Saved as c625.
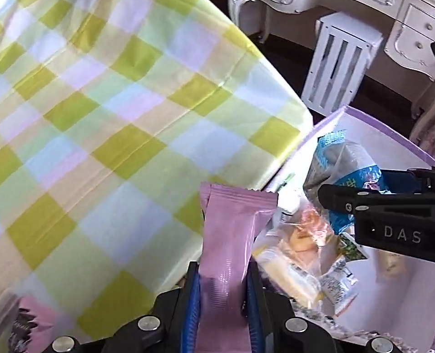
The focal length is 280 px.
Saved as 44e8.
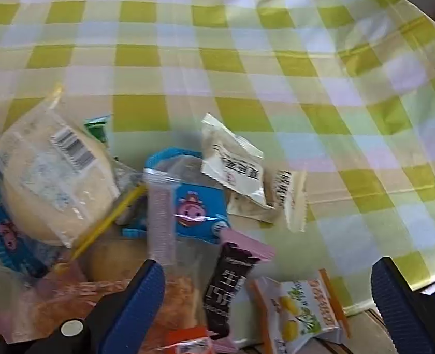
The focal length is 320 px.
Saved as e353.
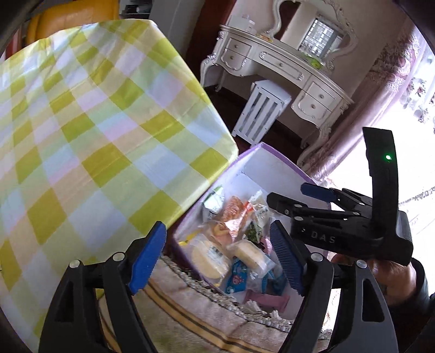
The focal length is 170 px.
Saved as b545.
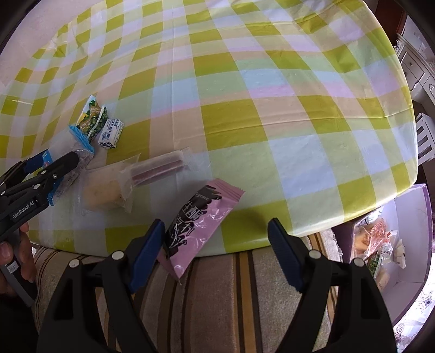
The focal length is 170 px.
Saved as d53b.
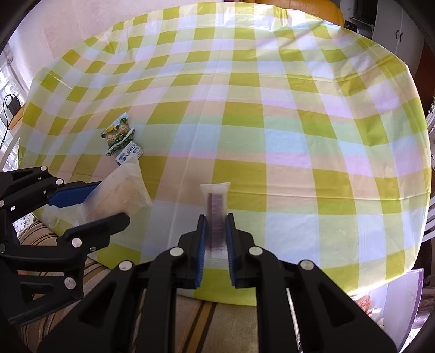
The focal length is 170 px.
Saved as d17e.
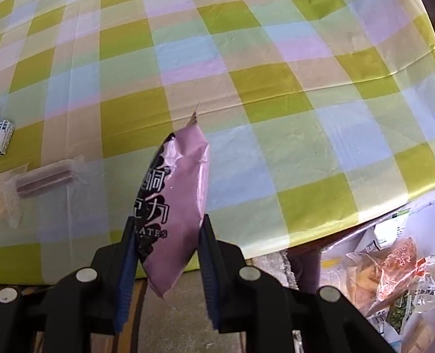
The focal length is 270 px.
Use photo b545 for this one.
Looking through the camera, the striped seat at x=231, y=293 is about 0.091 m away.
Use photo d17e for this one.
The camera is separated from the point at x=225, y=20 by 0.245 m.
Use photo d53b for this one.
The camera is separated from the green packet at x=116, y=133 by 0.196 m.
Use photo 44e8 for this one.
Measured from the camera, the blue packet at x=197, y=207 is 0.213 m away.
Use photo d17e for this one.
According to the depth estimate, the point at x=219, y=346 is 0.118 m from the camera.
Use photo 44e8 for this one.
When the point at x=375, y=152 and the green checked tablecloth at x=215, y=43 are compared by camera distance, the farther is the green checked tablecloth at x=215, y=43.
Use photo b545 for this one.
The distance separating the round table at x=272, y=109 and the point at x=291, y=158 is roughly 0.059 m.
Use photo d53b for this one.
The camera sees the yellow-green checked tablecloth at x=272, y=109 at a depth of 0.225 m.
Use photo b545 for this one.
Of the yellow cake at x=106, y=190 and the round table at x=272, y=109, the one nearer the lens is the yellow cake.
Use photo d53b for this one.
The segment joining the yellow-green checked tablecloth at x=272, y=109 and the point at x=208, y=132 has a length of 0.106 m.
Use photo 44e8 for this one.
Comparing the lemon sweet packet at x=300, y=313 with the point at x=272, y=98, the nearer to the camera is the lemon sweet packet at x=300, y=313.
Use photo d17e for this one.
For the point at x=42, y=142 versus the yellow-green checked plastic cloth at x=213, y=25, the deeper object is the yellow-green checked plastic cloth at x=213, y=25.
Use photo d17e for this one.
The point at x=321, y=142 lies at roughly 0.191 m from the camera.
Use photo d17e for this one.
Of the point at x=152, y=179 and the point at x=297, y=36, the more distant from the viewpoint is the point at x=297, y=36.
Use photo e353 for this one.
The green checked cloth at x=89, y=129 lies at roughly 0.203 m from the camera.
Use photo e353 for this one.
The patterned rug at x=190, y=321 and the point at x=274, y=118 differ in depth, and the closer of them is the patterned rug at x=190, y=321.
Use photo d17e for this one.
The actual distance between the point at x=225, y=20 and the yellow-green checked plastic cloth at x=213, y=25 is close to 0.015 m.
